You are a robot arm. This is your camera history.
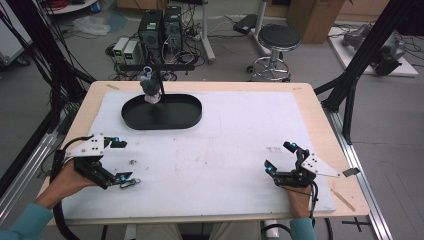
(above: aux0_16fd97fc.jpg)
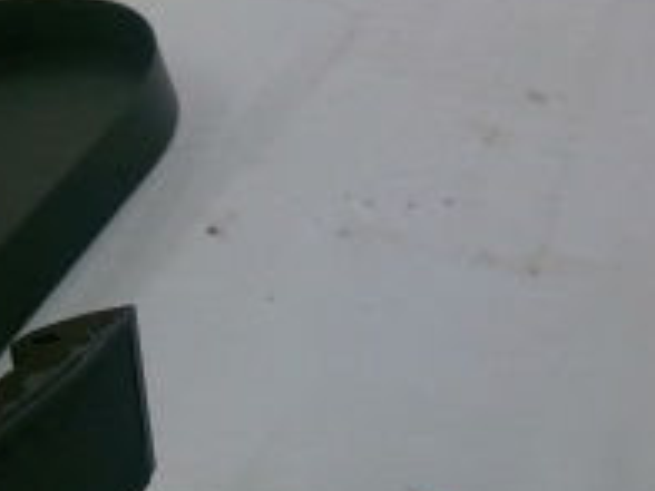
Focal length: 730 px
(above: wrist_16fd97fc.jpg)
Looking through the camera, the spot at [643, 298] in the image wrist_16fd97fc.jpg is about 22.2cm away.
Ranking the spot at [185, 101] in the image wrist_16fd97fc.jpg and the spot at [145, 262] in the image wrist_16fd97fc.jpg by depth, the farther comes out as the spot at [185, 101] in the image wrist_16fd97fc.jpg.
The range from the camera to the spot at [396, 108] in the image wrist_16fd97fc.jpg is 31.4cm.
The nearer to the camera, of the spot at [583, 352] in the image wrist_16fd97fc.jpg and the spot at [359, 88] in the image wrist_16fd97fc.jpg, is the spot at [583, 352] in the image wrist_16fd97fc.jpg.
